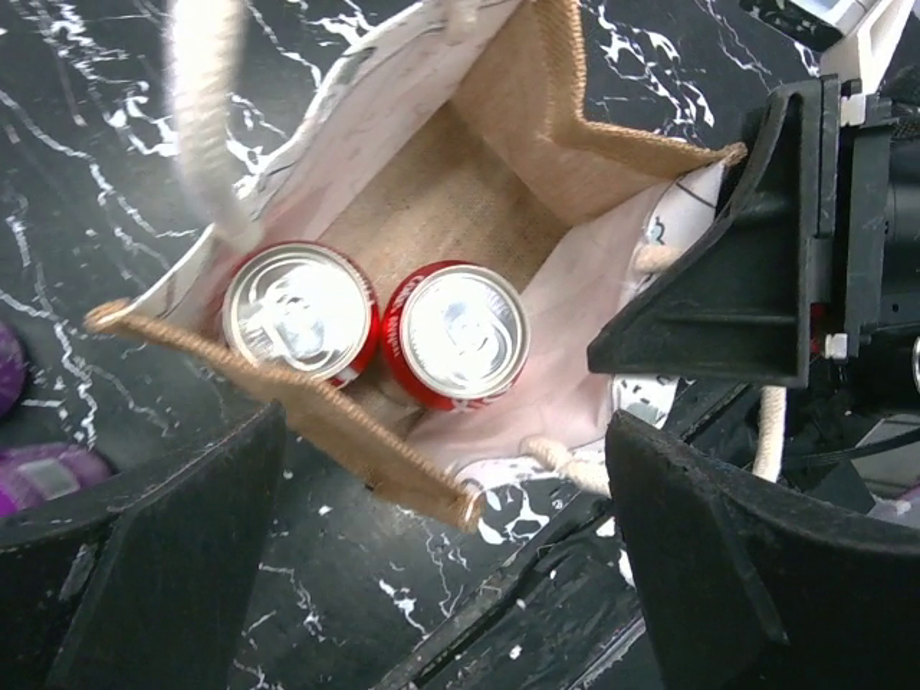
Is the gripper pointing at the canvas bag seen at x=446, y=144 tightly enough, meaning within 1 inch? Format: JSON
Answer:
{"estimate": false}
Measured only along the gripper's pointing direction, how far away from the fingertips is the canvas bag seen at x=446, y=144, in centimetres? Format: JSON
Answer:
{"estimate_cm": 23.7}
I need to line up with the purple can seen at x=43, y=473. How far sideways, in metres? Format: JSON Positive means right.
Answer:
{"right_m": -0.165}
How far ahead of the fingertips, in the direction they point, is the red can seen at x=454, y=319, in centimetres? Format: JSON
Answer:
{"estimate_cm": 7.3}
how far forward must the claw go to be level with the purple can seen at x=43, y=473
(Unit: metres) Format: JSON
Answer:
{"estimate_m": 0.025}
